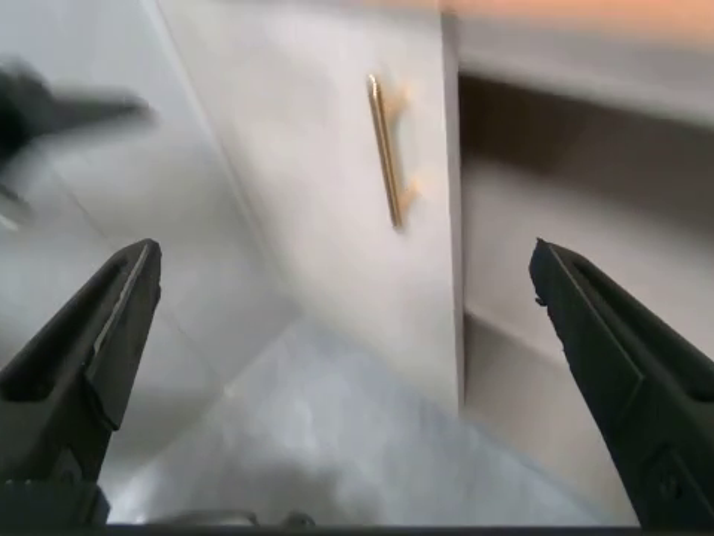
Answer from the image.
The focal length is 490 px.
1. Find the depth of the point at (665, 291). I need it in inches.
21.4 in.
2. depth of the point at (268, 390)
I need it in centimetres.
101.2 cm.
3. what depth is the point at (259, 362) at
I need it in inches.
40.8 in.
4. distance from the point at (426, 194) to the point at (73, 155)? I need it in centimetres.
43.4 cm.
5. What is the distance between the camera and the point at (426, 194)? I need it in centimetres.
41.4 cm.
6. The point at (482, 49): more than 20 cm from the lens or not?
Yes.
